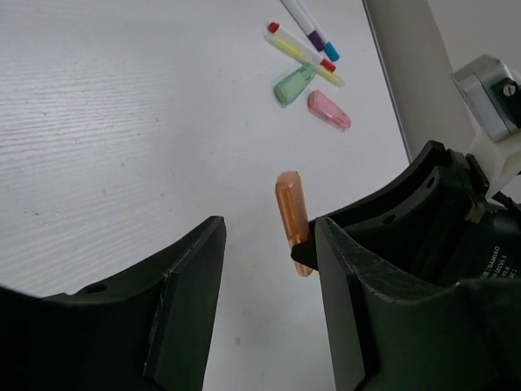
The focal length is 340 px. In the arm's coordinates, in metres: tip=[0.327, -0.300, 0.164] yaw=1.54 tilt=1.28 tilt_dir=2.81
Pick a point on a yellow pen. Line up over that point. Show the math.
Yellow pen: at (278, 44)
Going straight down, the gripper lands at: (129, 247)
Gap right in the image ≈ 0.147 m
Gap up in the image ≈ 0.252 m
Image right, in the arm's axes = (cos(yaw), sin(yaw)) = (cos(1.54), sin(1.54)) = (0.031, 1.000)
Image up, in the arm's axes = (-sin(yaw), cos(yaw)) = (-1.000, 0.031)
Move = gap right · image right + gap up · image up = 0.147 · (0.031, 1.000) + 0.252 · (-1.000, 0.031) = (-0.247, 0.155) m
Target = tip + move = (0.327, -0.300) + (-0.247, 0.155) = (0.080, -0.145) m
Distance to move = √((-0.247)² + 0.155²) = 0.292 m
Lined up before moving (within 0.02 m)? 0.292 ≥ 0.02, so no
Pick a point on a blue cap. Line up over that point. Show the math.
Blue cap: at (331, 53)
Going straight down, the gripper lands at: (129, 247)
Gap right in the image ≈ 0.248 m
Gap up in the image ≈ 0.288 m
Image right, in the arm's axes = (cos(yaw), sin(yaw)) = (cos(1.54), sin(1.54)) = (0.031, 1.000)
Image up, in the arm's axes = (-sin(yaw), cos(yaw)) = (-1.000, 0.031)
Move = gap right · image right + gap up · image up = 0.248 · (0.031, 1.000) + 0.288 · (-1.000, 0.031) = (-0.280, 0.257) m
Target = tip + move = (0.327, -0.300) + (-0.280, 0.257) = (0.047, -0.043) m
Distance to move = √((-0.280)² + 0.257²) = 0.380 m
Lined up before moving (within 0.02 m)? 0.380 ≥ 0.02, so no
